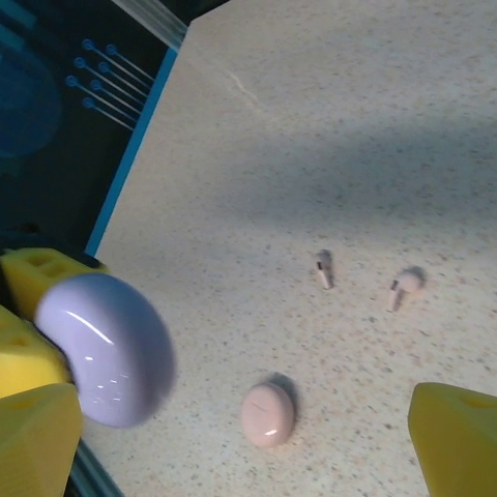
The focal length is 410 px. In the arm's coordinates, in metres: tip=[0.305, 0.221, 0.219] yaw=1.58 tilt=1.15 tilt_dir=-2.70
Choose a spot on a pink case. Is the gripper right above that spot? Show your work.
Pink case: pixel (268, 414)
Going straight down, the gripper lands at: (495, 448)
Gap right in the picture ≈ -0.147 m
Gap up in the picture ≈ 0.031 m
Picture right, in the arm's axes = (cos(yaw), sin(yaw)) = (cos(1.58), sin(1.58)) = (-0.009, 1.000)
Picture up, in the arm's axes = (-sin(yaw), cos(yaw)) = (-1.000, -0.009)
Move = gap right × picture right + gap up × picture up = -0.147 × (-0.009, 1.000) + 0.031 × (-1.000, -0.009) = (-0.030, -0.147) m
Target = tip + move = (0.305, 0.221) + (-0.030, -0.147) = (0.275, 0.074) m
Length of the move = √((-0.030)² + (-0.147)²) = 0.150 m
Lined up (within 0.02 m)? 0.150 ≥ 0.02, so no
